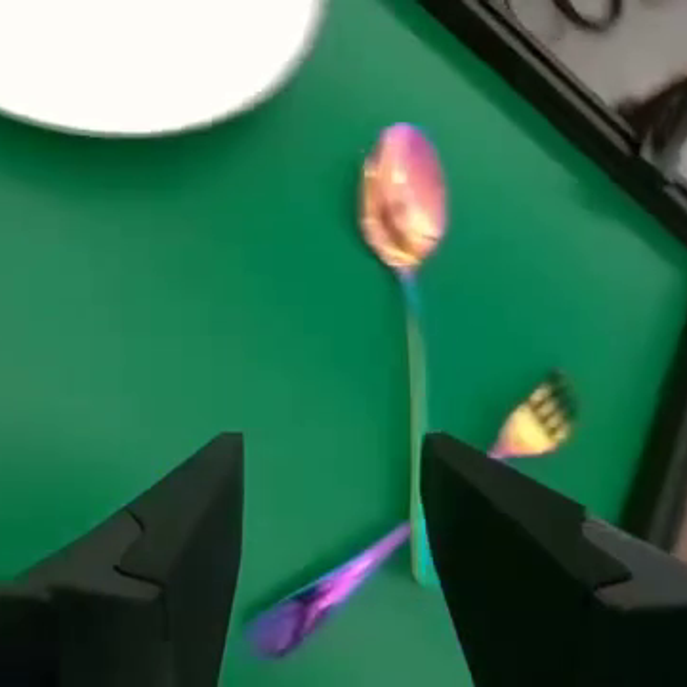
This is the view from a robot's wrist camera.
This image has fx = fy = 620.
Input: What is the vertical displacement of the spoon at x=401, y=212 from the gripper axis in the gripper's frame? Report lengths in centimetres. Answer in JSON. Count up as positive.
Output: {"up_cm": 1.4}
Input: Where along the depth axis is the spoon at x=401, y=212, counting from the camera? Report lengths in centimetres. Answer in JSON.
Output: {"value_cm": 27.7}
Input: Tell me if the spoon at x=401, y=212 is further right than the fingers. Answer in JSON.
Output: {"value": true}
